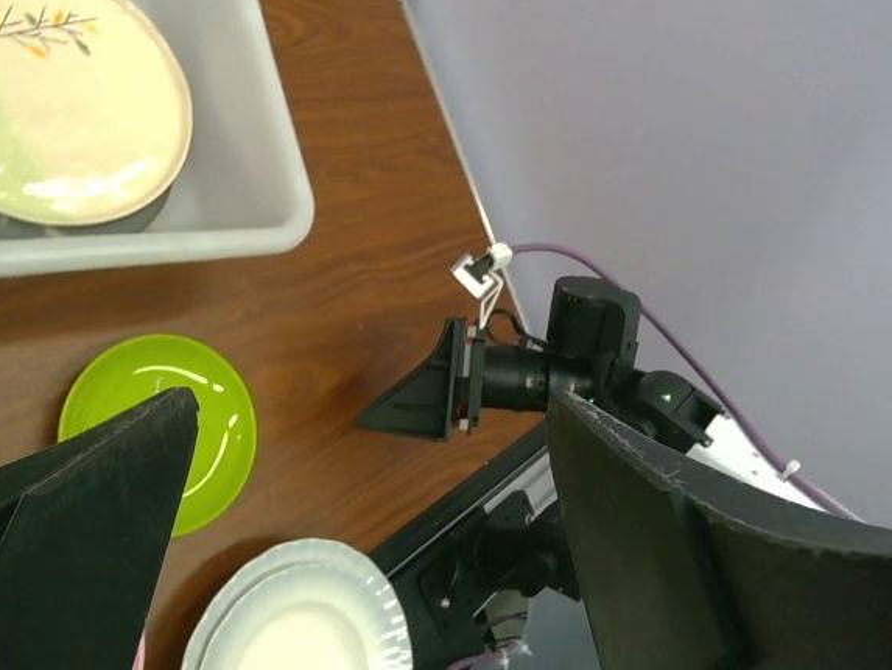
Question: If this picture were projected onto a screen, which side would the green plate at x=147, y=365 be on for the audience in front: right or left?
Answer: left

Question: Suppose a fan blew on the green plate at x=147, y=365 from the side that faces the centre of the picture. Which way would it get pushed, right or left?
Answer: left

